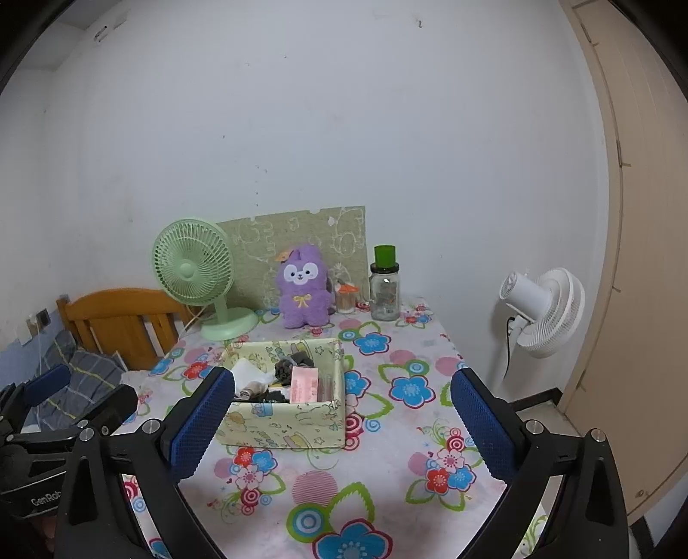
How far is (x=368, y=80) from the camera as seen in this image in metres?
0.559

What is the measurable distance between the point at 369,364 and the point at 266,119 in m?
0.686

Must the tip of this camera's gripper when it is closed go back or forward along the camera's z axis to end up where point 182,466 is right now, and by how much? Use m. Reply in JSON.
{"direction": "back", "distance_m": 0.070}

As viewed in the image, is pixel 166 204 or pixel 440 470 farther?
pixel 166 204

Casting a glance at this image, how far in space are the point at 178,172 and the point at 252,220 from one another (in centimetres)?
30.3

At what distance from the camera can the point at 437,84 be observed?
0.556 metres

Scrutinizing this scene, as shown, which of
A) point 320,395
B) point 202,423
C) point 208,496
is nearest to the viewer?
point 202,423

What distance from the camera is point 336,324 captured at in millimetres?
678

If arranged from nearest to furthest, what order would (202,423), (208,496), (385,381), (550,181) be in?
(202,423) → (208,496) → (385,381) → (550,181)

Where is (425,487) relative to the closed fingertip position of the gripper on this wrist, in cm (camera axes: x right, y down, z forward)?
(10.3, 20.3, 12.5)

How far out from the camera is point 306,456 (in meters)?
0.319

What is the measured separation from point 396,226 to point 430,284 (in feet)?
0.683

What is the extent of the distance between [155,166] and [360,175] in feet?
2.156

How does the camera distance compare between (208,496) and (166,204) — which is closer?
(208,496)

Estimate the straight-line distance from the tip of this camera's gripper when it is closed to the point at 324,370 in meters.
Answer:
0.329

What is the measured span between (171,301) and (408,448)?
0.818 meters

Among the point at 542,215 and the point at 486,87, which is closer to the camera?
the point at 486,87

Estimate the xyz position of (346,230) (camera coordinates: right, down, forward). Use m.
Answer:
(0.012, -0.180, 0.731)

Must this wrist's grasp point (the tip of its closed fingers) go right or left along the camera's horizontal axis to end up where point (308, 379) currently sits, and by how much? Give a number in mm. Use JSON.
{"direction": "left", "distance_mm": 50}

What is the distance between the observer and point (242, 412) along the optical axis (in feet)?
0.957

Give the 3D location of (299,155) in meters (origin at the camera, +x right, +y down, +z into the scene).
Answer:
(-0.116, -0.381, 0.646)

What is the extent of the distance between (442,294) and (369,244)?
0.286 m

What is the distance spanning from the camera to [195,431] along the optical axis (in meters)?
0.072

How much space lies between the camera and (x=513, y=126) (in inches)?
23.23

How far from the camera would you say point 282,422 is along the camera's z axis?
0.995ft

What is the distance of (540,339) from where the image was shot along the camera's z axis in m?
0.590

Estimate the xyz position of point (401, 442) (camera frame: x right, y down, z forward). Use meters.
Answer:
(0.085, 0.210, 0.329)
